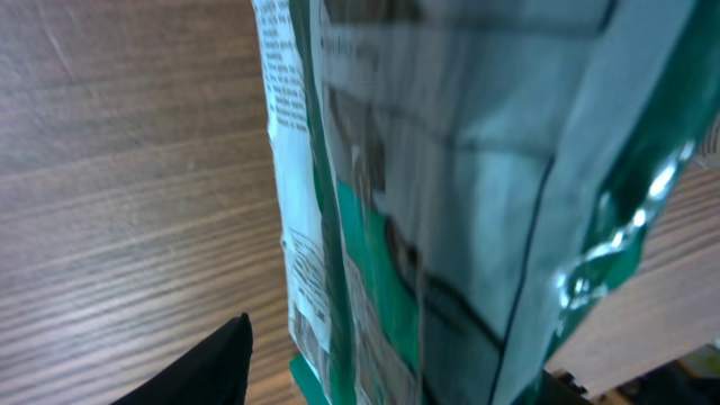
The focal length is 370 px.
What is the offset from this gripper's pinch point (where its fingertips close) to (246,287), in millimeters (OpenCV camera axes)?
(-52, 6, 79)

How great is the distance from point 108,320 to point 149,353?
0.026m

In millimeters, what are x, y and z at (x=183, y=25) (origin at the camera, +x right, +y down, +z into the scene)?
(-59, -60, 123)

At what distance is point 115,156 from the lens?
0.133m

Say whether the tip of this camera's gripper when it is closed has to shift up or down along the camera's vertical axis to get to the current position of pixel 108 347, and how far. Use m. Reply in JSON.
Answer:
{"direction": "down", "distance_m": 0.031}

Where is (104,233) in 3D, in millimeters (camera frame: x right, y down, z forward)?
(-100, 13, 143)

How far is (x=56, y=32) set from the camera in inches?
4.48

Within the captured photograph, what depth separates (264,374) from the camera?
20.0cm

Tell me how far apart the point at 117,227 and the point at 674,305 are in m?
0.410

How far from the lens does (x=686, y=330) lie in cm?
33.6

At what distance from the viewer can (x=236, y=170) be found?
5.88 inches

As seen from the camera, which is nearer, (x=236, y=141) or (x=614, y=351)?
(x=236, y=141)

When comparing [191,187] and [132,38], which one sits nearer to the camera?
[132,38]

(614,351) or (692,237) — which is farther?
(614,351)

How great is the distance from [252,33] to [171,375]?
113 millimetres

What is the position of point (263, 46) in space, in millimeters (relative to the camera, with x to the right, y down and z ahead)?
(-34, -56, 132)

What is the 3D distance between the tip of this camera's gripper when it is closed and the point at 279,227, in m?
0.082

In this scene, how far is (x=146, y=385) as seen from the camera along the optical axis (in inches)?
2.38

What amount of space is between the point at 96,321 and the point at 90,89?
3.91 inches

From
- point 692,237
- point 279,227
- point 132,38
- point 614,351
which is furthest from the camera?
point 614,351

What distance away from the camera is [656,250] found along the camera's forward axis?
0.265 metres

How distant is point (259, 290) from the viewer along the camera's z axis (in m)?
0.177

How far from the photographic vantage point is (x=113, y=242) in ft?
0.478

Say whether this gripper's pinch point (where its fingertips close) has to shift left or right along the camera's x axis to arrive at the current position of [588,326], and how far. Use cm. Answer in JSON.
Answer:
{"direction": "right", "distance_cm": 18.1}

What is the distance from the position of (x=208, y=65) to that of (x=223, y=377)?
0.105 m

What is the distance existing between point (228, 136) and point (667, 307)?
14.69 inches

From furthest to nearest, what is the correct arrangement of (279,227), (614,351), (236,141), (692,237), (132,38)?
(614,351) > (692,237) > (279,227) > (236,141) > (132,38)
